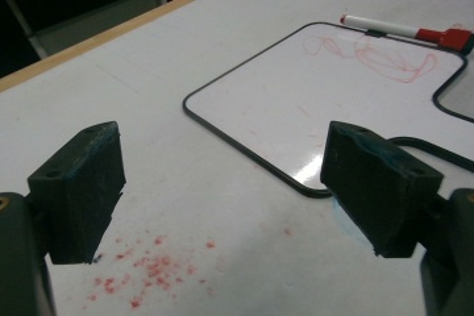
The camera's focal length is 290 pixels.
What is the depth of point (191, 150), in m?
0.23
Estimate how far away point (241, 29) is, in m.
0.36
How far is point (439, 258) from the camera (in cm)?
6.6
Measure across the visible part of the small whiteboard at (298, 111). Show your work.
True size ≈ 18.9 cm
Edges: (208, 127), (446, 86)
Size in the image = sqrt((446 - 208)^2 + (127 - 86)^2) = 242 px
